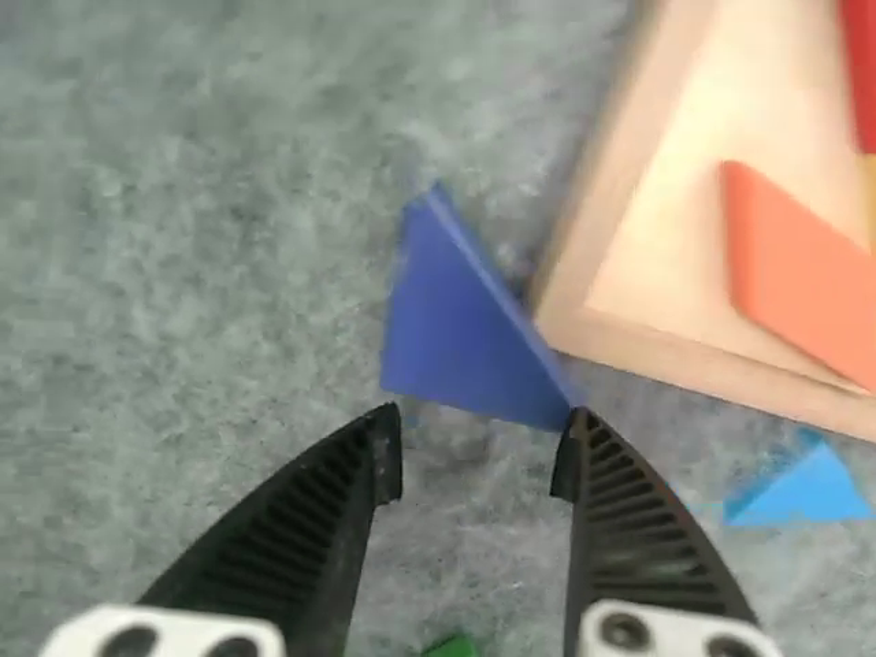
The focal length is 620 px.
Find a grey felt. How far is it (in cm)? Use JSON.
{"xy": [164, 205], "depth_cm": 11.9}
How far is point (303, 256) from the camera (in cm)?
12.9
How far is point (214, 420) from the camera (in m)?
0.14
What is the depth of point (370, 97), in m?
0.12
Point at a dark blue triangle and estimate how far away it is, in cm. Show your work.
Pixel: (459, 336)
Opposite edges: (380, 384), (514, 297)
Span in pixels = √((514 − 380)² + (384 − 297)²) = 160 px
True span ≈ 3.7 cm
Depth = focal length × true span / span in pixels = 620 × 3.7 / 160 = 14.3 cm
